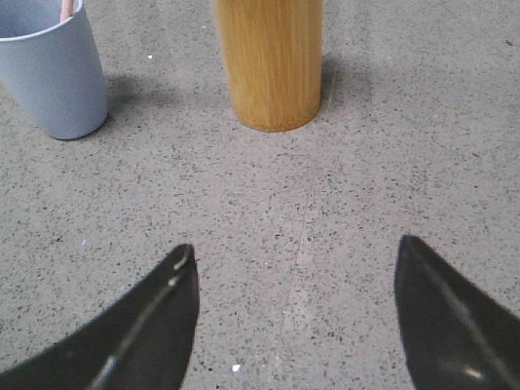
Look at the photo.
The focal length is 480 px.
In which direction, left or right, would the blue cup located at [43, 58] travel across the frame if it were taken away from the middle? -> left
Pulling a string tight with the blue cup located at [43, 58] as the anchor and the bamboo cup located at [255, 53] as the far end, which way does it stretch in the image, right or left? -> right
